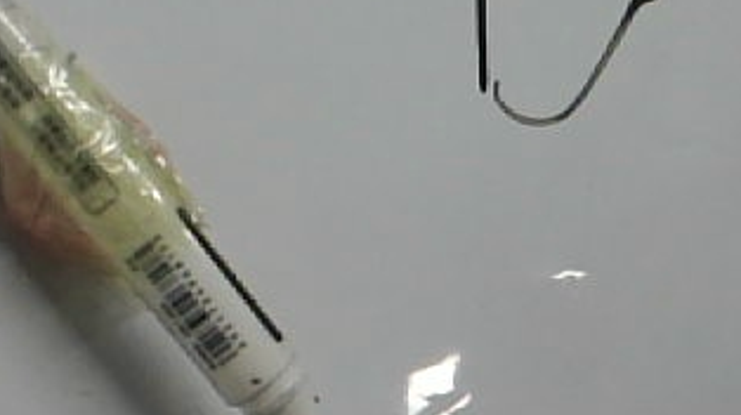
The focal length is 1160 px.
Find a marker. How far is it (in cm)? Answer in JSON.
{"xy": [50, 112], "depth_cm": 18.8}
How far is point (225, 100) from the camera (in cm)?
22.9
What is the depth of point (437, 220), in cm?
25.0
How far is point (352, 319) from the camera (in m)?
0.233
